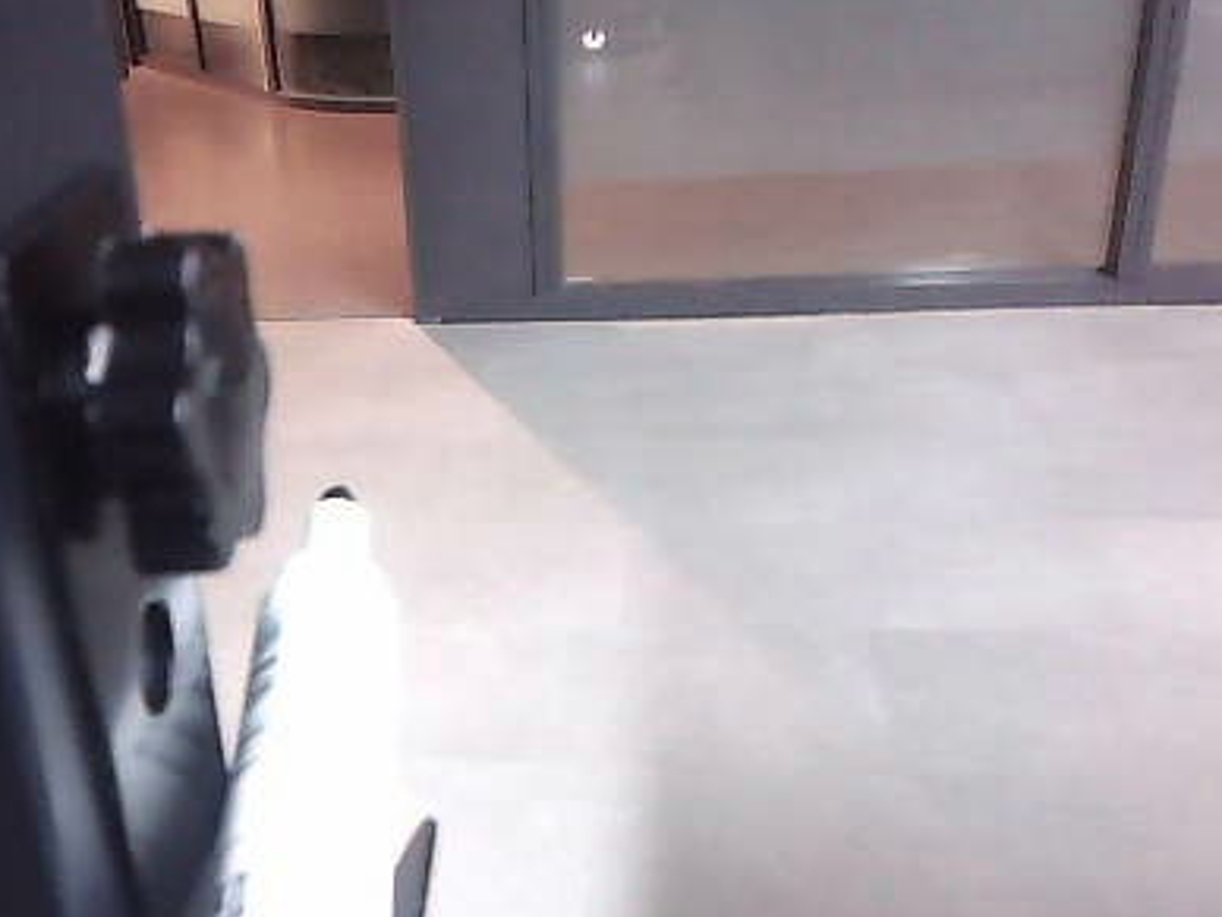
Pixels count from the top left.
Should someone behind the camera, looking the same way, grab the black knob at x=177, y=379 with their left or right hand to avoid reaching across their body?
Answer: Left.
Which side, left or right, should the arm veer to avoid clipping the black knob at x=177, y=379?
Answer: Right.
